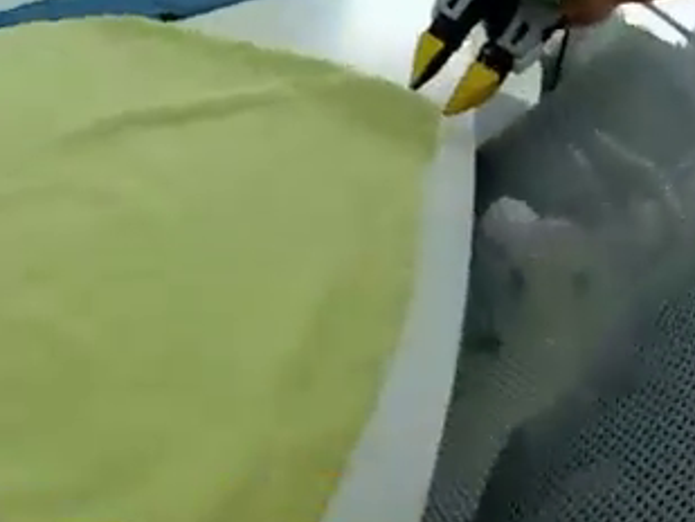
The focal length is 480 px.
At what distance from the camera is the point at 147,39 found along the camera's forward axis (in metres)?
0.317

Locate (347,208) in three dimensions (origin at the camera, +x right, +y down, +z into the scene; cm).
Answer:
(0.1, -2.7, 24.5)

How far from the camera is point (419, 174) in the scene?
29.4cm

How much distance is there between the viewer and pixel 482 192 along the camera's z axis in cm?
31.8

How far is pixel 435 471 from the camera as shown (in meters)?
0.169

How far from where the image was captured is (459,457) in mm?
172

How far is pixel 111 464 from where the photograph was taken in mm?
124

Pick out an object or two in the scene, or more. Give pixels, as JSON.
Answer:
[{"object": "grey mesh chair", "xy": [653, 388]}]

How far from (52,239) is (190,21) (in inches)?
11.22

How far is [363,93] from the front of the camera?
34.4cm

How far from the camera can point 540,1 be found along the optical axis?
31.0 centimetres

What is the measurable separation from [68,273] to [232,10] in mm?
356

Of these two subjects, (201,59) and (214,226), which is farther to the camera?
(201,59)

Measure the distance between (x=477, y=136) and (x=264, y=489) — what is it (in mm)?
323

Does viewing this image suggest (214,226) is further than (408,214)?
No

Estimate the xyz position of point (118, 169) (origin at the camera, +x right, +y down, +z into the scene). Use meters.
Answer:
(-0.109, -0.047, 0.212)

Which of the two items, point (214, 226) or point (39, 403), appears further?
point (214, 226)

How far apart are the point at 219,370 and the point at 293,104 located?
0.202m
